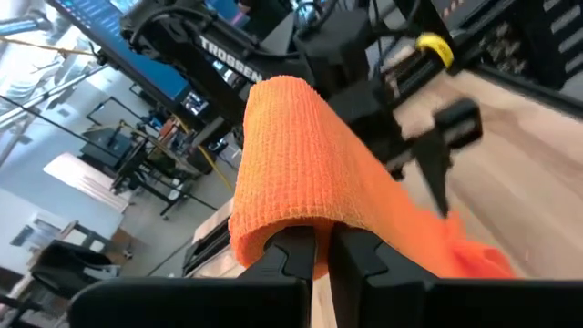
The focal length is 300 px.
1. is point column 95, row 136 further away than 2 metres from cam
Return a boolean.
true
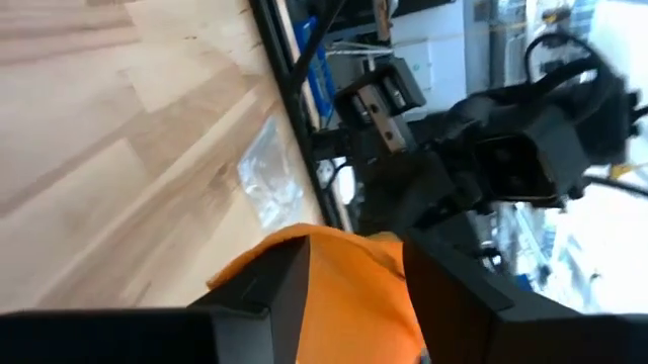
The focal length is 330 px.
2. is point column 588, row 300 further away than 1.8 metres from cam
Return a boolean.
true
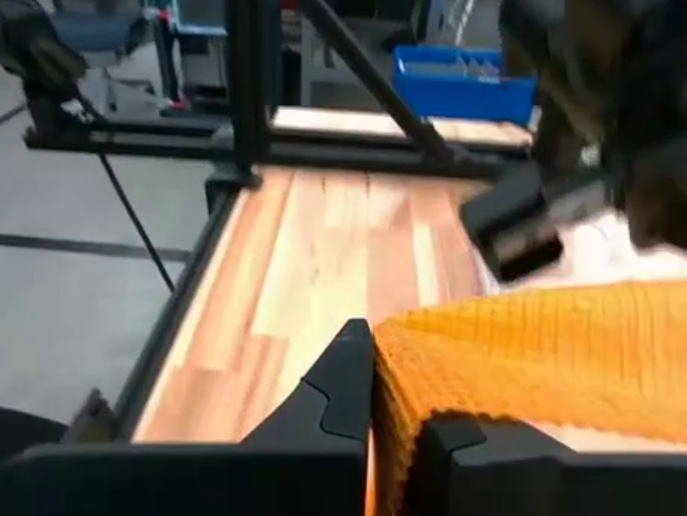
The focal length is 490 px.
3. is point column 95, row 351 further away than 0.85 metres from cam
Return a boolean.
true
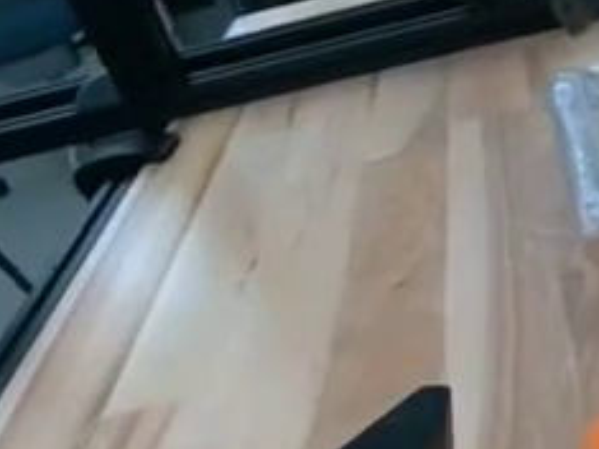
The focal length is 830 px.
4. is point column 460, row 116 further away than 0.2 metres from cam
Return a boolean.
true
